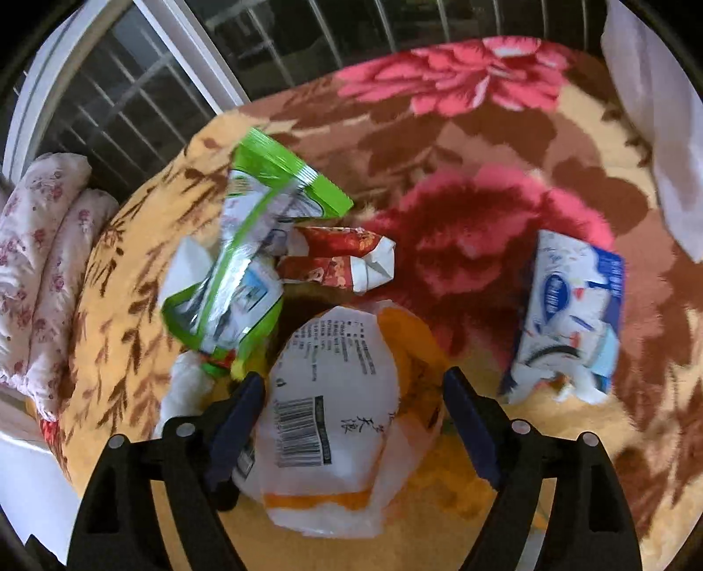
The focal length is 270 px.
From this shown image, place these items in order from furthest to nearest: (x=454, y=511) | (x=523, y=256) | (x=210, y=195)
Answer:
(x=210, y=195) > (x=523, y=256) > (x=454, y=511)

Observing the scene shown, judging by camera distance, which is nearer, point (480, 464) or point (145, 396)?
point (480, 464)

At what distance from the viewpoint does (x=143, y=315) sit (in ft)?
0.799

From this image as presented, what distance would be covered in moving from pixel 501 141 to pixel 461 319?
17.9 cm

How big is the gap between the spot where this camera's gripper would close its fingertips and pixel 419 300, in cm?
6.5

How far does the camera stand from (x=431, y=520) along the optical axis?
0.357ft

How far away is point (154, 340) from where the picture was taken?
227 mm

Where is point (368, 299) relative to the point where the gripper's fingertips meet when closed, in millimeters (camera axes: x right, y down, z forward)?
(8, -40, 45)

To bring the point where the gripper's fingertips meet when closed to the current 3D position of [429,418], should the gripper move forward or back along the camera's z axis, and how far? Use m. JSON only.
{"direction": "back", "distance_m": 0.027}

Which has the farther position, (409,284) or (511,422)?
(409,284)

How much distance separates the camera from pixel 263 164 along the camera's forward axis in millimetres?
127

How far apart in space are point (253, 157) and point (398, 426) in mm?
150

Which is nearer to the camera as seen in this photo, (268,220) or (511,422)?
(511,422)

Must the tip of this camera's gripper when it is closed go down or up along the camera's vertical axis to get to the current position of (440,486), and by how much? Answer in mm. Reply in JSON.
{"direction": "down", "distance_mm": 63}

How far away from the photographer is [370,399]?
9.6cm

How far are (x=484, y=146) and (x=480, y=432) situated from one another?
0.233 m

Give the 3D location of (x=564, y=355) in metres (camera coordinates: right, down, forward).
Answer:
(0.091, 0.022, 0.089)

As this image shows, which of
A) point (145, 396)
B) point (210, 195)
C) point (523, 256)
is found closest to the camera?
point (523, 256)

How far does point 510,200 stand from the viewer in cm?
16.5

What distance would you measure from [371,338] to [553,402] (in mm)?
117

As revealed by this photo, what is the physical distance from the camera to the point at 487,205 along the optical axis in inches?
6.68

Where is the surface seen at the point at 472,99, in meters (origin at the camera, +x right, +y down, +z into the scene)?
(0.131, -0.228, 0.215)

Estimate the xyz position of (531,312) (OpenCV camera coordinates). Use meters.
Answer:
(0.077, 0.004, 0.099)

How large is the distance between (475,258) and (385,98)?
0.245 meters

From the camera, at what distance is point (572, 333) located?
3.52 inches

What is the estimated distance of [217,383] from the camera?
18.1 cm
